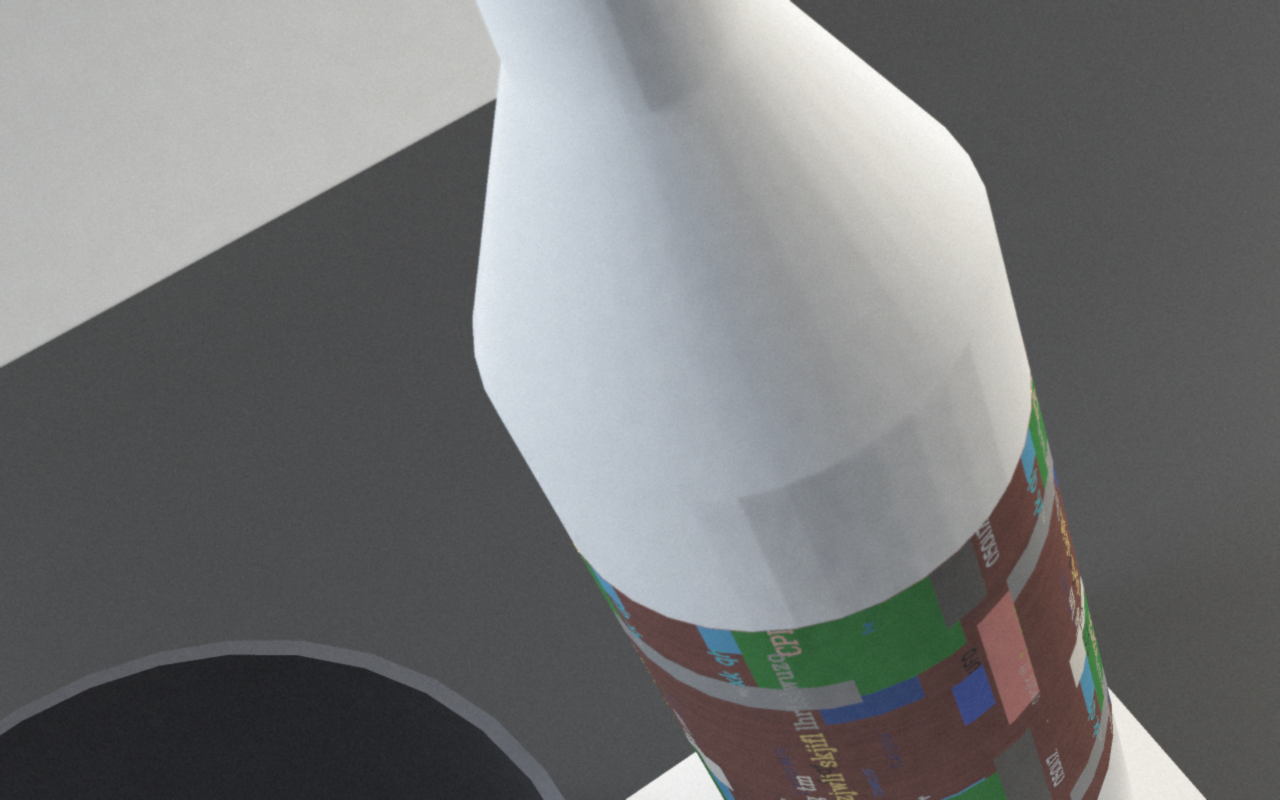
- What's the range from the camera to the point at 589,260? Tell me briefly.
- That's 27.9 centimeters.
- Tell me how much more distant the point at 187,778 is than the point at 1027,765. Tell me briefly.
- 7.4 centimeters behind.
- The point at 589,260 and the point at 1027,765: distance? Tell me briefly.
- Around 14.5 centimeters.
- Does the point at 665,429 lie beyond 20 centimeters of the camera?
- yes
